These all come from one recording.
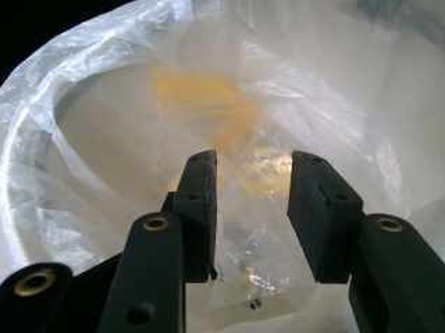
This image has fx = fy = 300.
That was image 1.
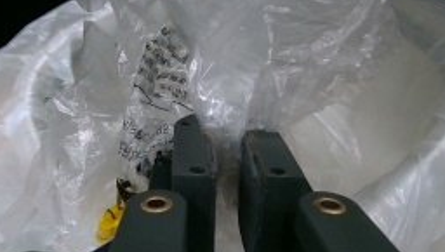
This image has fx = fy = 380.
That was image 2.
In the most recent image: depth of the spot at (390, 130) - 25 cm
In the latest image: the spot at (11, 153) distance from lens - 17 cm
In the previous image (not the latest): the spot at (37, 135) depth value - 14 cm
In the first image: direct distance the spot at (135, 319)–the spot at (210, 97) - 19 cm
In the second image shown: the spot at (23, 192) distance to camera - 14 cm
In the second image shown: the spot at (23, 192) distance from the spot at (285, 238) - 11 cm
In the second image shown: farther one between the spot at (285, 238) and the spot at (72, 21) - the spot at (72, 21)
